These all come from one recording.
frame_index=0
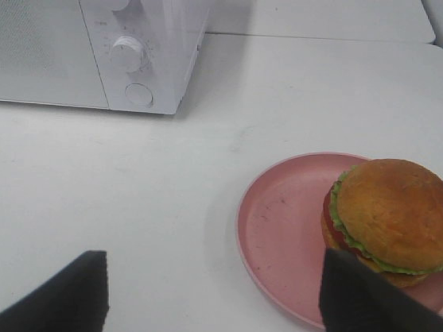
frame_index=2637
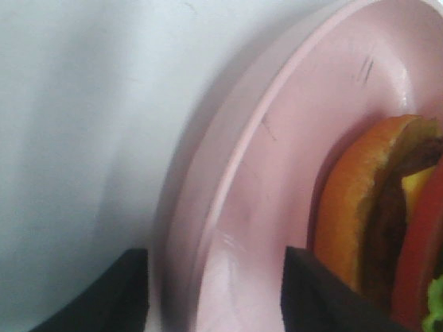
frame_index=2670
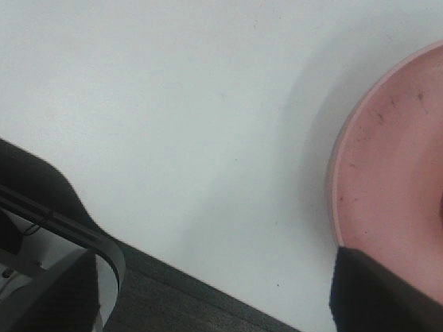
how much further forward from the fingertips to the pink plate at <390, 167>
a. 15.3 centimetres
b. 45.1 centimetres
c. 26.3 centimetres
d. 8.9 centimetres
a
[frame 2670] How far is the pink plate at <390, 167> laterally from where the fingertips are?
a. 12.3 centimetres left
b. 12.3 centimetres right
b
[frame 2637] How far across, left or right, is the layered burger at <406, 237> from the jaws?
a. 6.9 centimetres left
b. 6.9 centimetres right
b
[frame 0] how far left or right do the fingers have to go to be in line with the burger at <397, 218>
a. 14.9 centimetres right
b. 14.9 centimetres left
a
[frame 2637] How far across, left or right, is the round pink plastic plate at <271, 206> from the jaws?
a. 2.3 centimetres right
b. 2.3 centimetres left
a
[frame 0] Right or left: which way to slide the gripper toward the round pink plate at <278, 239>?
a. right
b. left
a
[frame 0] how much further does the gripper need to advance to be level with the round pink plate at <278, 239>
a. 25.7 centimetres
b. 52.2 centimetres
a
